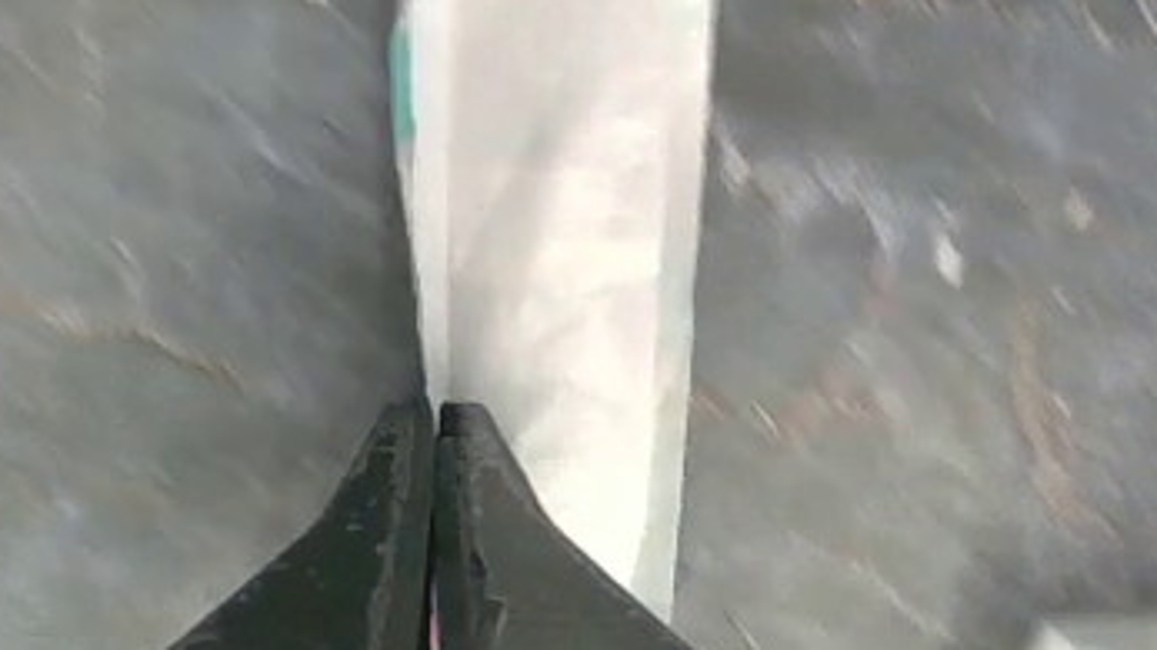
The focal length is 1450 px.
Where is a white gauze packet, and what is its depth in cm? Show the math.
Position in the image: (548, 65)
Opposite edges: (403, 202), (700, 216)
Size in the image = sqrt((700 - 403)^2 + (216 - 202)^2) = 297 px
Real size ≈ 3.1 cm
Distance from the camera = focal length * real size / size in the image = 1450 * 3.1 / 297 = 15.1 cm
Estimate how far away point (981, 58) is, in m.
0.153
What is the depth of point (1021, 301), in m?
0.161
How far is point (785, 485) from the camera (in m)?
0.163
